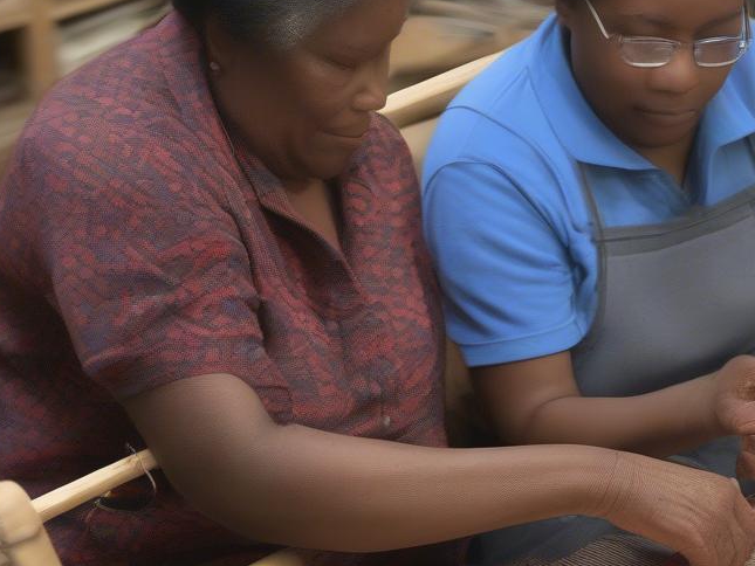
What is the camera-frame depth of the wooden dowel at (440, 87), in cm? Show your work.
Edges: (386, 100), (499, 55)
True size across the view: about 14.6 cm
Apparent size = sqrt((499 - 386)^2 + (100 - 55)^2) = 122 px
Focal length: about 1550 px
Depth = focal length * true size / apparent size = 1550 * 14.6 / 122 = 185.5 cm
